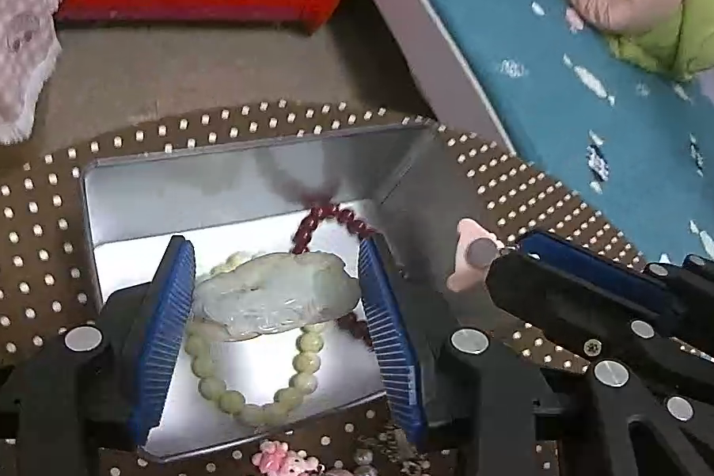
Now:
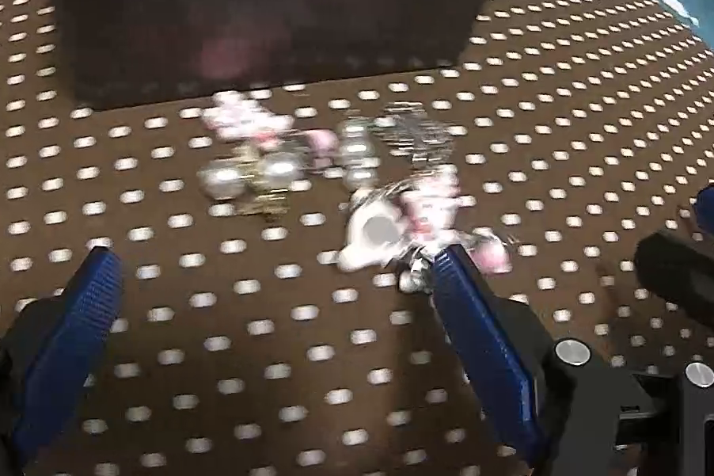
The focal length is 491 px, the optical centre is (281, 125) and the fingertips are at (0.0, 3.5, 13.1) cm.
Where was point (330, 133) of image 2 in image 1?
[352, 473]
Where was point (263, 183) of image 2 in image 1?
out of view
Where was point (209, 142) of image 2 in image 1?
out of view
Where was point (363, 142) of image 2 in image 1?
[372, 465]
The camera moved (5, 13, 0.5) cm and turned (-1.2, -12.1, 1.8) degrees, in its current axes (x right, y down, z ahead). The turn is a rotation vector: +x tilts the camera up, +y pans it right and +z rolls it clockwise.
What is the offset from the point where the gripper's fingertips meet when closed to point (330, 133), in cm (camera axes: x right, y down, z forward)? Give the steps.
Same point in image 1: (352, 473)
Lens distortion: too large to triangulate
Depth ~ 14.4 cm
Right of the camera = (x - centre x) * depth / focal length = (330 - 281) * 14.4 / 491 = 1.4 cm
Down from the camera = (y - centre y) * depth / focal length = (133 - 125) * 14.4 / 491 = 0.2 cm
From the fingertips = (right, down, depth) - fingertips = (1.4, 0.2, 14.4) - (0.0, 3.5, 13.1) = (1.4, -3.3, 1.3) cm
Would closing now pinch that exact spot? no
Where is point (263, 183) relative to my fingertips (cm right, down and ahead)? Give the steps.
Same point in image 1: out of view, so can't triangulate
Depth ~ 13.6 cm
Right of the camera = (x - centre x) * depth / focal length = (263 - 281) * 13.6 / 491 = -0.5 cm
Down from the camera = (y - centre y) * depth / focal length = (183 - 125) * 13.6 / 491 = 1.6 cm
From the fingertips = (right, down, depth) - fingertips = (-0.5, 1.6, 13.6) - (0.0, 3.5, 13.1) = (-0.5, -1.9, 0.5) cm
Would closing now pinch that exact spot? maybe
